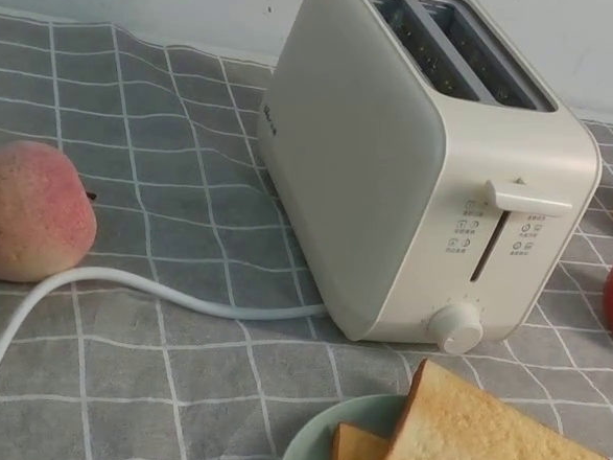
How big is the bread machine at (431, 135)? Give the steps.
Real span ≈ 22.9 cm
Edges: (348, 337), (485, 8)
Apparent span = √((485 - 348)² + (337 - 8)²) = 356 px
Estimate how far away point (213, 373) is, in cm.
50.6
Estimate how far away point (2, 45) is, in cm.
68.5
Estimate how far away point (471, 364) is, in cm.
58.1
